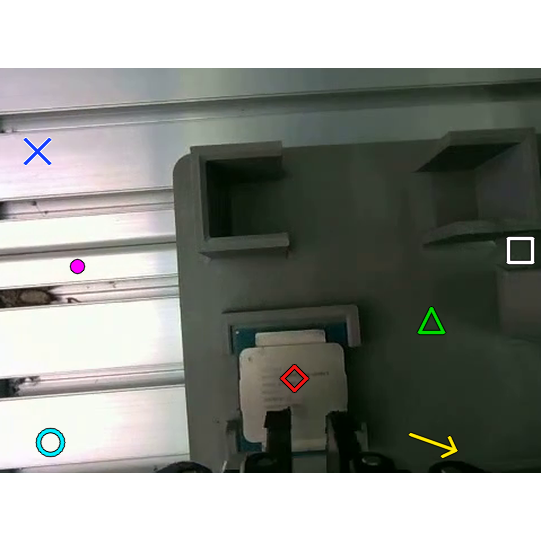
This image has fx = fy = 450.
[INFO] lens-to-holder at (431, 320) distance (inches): 7.7
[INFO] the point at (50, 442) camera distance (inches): 8.0
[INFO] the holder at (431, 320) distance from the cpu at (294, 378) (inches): 2.6
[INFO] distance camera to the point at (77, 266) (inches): 8.0
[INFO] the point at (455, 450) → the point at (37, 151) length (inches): 9.1
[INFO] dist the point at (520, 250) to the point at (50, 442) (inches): 8.9
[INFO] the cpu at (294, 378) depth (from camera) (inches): 7.1
